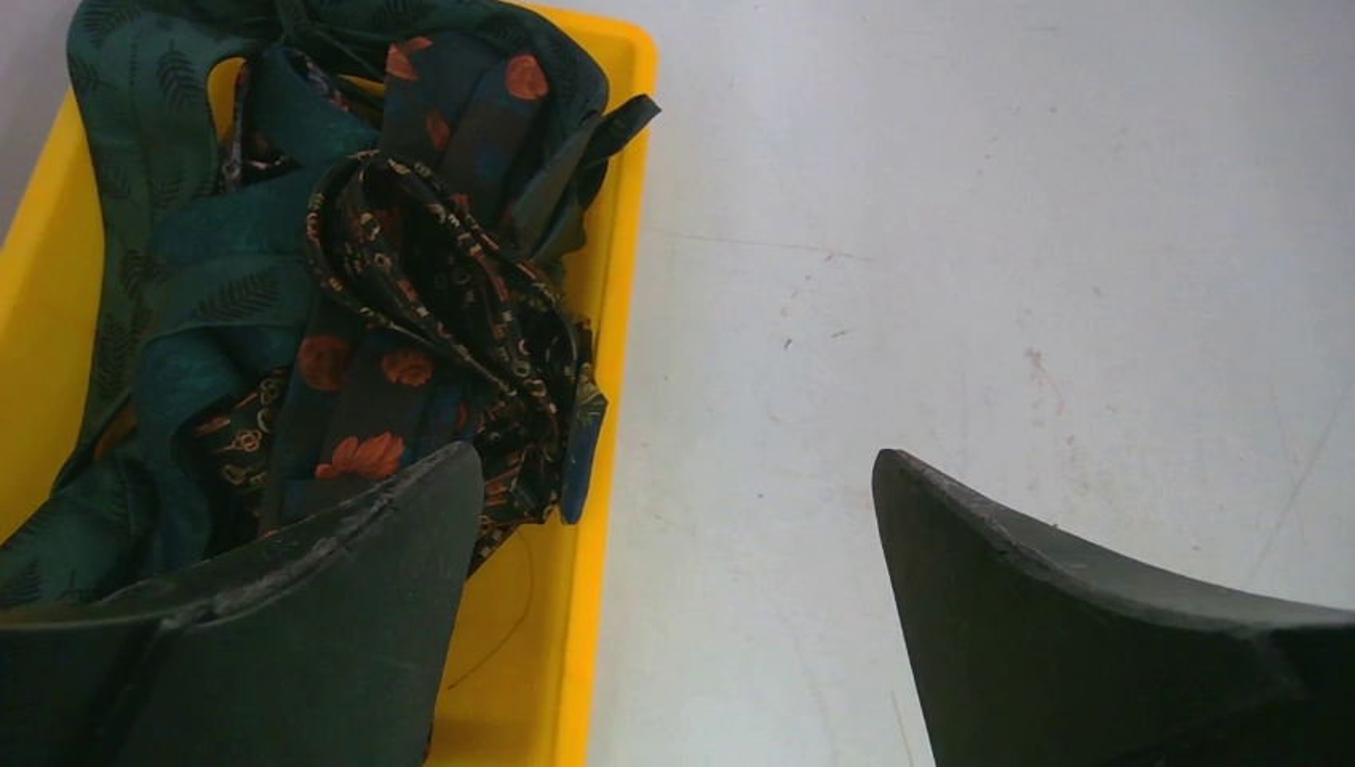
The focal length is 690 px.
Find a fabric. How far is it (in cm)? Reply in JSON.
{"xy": [445, 360], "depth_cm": 28.0}
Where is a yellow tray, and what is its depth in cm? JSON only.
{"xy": [515, 702], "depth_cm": 30.7}
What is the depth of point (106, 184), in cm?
29.3
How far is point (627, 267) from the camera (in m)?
0.31
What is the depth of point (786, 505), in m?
0.36
